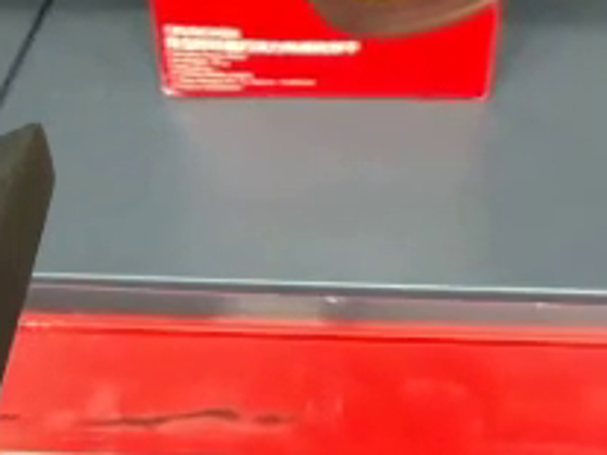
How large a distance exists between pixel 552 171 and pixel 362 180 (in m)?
0.053

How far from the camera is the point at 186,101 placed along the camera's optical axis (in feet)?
0.955

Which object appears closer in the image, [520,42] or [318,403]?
[318,403]

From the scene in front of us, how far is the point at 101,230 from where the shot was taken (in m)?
0.255

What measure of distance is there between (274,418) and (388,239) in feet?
0.178

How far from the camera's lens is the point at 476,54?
0.278m

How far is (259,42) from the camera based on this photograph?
28.0cm

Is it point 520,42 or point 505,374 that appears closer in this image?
point 505,374

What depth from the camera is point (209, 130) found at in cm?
28.2

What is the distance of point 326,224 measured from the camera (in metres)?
0.253

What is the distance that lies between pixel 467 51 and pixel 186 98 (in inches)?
3.39

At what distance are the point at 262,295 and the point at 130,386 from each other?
42 millimetres

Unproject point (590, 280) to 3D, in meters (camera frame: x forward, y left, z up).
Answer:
(0.234, -0.072, -0.013)

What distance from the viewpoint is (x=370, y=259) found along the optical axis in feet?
0.796

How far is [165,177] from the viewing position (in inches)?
10.55

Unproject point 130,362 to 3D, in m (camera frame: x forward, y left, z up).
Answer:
(0.242, 0.043, -0.033)

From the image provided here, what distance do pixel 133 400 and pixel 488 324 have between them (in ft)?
0.302

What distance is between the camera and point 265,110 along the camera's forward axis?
287 mm

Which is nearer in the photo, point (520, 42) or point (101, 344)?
point (101, 344)

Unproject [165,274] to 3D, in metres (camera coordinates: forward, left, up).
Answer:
(0.243, 0.034, -0.012)
